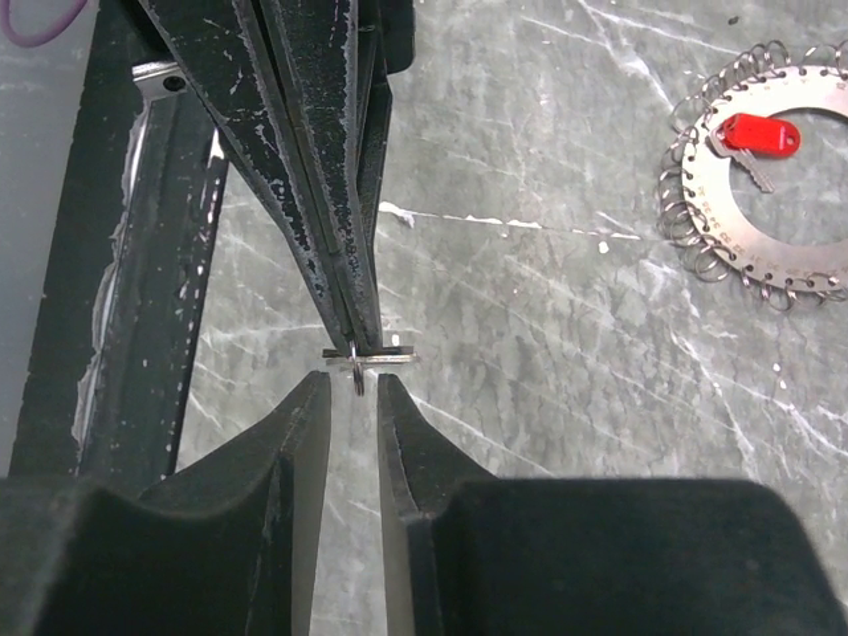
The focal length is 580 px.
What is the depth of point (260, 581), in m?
0.063
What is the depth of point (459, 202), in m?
0.376
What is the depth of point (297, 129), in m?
0.115
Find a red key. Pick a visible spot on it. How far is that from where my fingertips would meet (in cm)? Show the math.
Where the fingertips would meet: pixel (349, 387), depth ~ 14.9 cm
Red key: pixel (765, 135), depth ~ 34.5 cm
Forward = object depth - fingertip depth = 34.5 - 14.9 = 19.6 cm
Right of the fingertips ~ 24.4 cm
Down from the fingertips ~ -12.7 cm
Straight-line distance = sqrt(forward**2 + right**2 + down**2) = sqrt(19.6**2 + 24.4**2 + (-12.7)**2) = 33.8 cm
